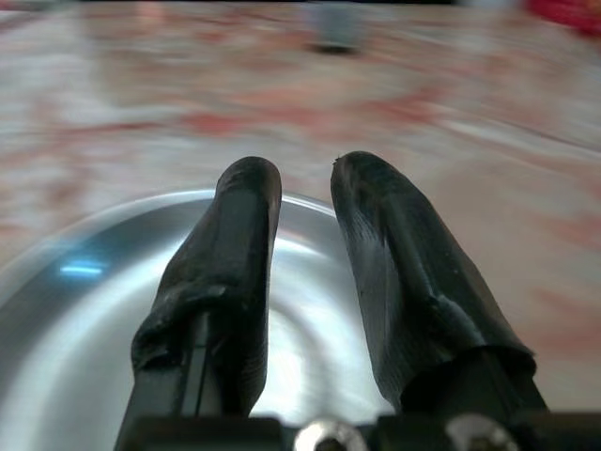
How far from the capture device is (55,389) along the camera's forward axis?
154 mm

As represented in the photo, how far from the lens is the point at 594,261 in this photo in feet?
0.71

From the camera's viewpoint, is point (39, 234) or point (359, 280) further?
point (39, 234)

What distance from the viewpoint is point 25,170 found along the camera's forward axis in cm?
28.9

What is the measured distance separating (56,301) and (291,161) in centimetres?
17.8

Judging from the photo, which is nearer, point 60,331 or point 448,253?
point 448,253

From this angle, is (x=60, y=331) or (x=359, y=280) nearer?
(x=359, y=280)

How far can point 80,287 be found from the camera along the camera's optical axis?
18.3 cm

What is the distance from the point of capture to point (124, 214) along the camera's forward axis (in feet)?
0.72

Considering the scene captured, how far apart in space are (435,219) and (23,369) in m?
0.17

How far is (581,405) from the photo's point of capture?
0.15 m

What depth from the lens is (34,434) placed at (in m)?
0.14

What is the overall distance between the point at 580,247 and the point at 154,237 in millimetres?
246

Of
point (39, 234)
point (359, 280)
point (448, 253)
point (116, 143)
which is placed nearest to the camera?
point (448, 253)

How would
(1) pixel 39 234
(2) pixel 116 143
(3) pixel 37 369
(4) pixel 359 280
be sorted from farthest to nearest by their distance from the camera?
(2) pixel 116 143 → (1) pixel 39 234 → (3) pixel 37 369 → (4) pixel 359 280

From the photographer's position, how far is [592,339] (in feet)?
0.58

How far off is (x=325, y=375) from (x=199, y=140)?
0.749 ft

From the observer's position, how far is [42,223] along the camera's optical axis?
23.8 cm

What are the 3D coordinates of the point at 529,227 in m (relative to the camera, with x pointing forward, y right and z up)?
(0.239, 0.147, -0.004)

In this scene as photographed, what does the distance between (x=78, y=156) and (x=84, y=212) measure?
0.08 m

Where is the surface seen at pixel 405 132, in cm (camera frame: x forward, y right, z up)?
(33.3, 9.5, 7.8)

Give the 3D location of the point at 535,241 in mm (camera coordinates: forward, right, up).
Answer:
(230, 146, -12)

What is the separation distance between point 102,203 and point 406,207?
23.6 centimetres
